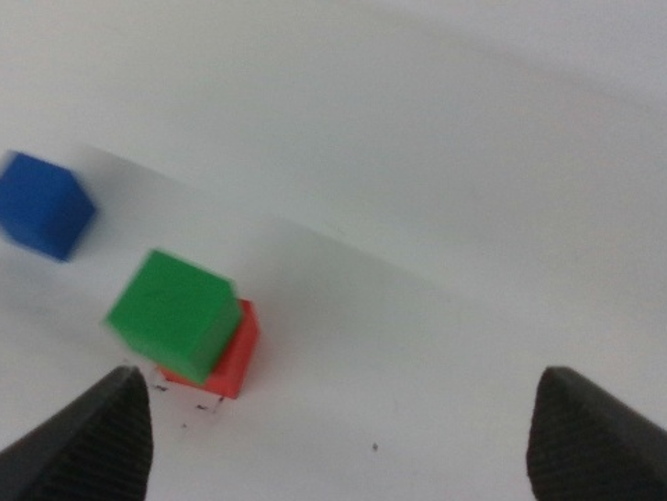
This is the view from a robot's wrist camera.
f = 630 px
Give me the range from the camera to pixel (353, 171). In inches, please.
19.7
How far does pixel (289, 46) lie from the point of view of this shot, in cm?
55.5
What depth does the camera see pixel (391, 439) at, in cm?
40.5
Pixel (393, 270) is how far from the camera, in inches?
18.1
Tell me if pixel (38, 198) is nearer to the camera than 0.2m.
no
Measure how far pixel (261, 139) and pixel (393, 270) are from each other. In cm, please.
15.5
